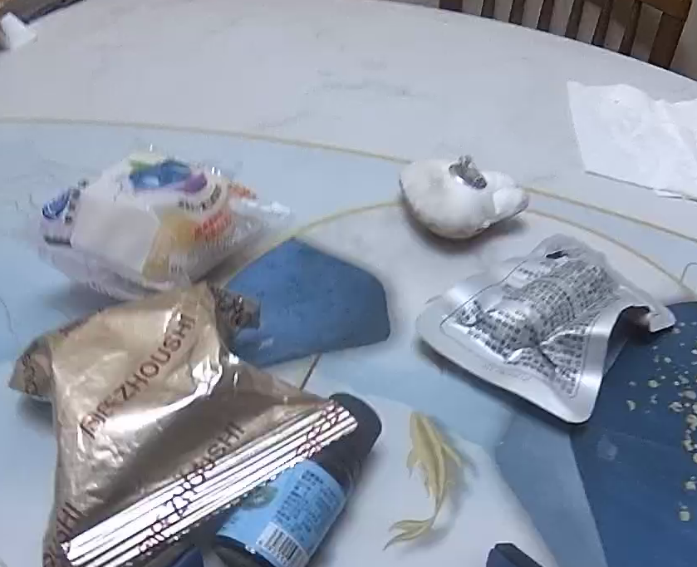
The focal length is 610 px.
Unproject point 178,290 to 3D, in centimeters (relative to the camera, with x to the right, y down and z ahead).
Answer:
(-5.3, 0.1, 19.1)

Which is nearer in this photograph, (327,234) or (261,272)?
(261,272)

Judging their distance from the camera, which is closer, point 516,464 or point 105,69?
point 516,464

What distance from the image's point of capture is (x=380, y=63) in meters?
0.445

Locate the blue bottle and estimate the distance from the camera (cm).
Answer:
[292,508], 15.5 cm

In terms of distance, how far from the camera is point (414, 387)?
218mm

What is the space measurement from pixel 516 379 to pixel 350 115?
8.69 inches

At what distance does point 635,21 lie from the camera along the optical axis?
975 mm

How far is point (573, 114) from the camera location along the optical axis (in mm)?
400

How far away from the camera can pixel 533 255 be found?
27.1 centimetres

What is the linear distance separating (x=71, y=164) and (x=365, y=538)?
276 mm

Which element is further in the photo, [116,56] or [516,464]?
[116,56]

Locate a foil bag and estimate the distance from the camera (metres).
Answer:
[164,433], 0.157 metres

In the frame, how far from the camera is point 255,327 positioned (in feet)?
0.737

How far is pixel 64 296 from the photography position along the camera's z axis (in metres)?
0.249

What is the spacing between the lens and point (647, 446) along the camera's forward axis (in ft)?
0.662

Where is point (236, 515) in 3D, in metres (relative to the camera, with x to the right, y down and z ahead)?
(-0.030, 0.060, 0.154)

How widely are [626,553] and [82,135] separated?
1.206 feet

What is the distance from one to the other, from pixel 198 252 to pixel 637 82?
415 millimetres
